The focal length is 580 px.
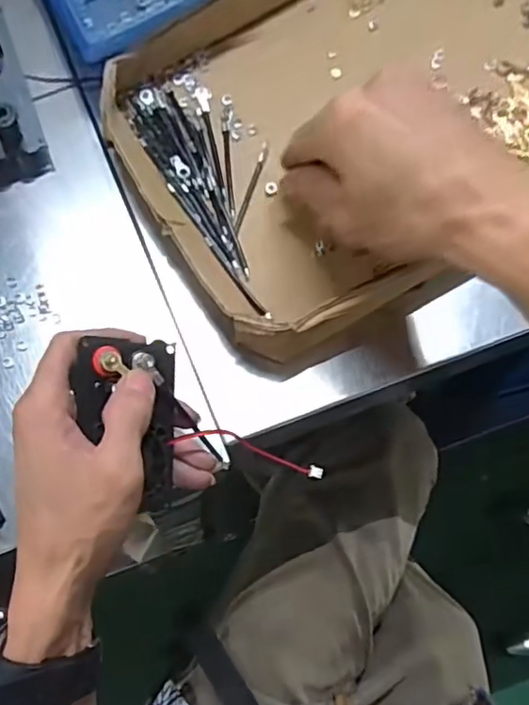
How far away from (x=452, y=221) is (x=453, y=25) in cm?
23.1

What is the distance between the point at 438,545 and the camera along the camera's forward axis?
117.8 centimetres

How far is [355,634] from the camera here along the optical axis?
448 millimetres

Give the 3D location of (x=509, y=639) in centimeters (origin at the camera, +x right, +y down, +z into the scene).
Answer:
(48.3, 57.1, 110.6)

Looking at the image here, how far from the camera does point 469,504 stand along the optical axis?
1164 mm

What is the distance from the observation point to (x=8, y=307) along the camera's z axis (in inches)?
14.57

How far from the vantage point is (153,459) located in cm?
30.2

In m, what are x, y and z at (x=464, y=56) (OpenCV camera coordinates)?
(0.125, -0.181, 0.471)

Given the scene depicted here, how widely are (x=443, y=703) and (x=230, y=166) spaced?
42.2 centimetres

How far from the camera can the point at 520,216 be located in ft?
0.990

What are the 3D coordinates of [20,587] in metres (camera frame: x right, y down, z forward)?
(-0.123, 0.117, 0.258)

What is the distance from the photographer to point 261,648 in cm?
43.0

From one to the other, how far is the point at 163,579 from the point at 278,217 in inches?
33.10

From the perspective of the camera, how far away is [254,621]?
1.458ft

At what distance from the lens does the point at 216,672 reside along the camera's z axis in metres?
0.417

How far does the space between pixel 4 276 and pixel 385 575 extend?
371 mm

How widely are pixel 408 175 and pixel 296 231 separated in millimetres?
107

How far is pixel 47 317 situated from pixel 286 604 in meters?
0.284
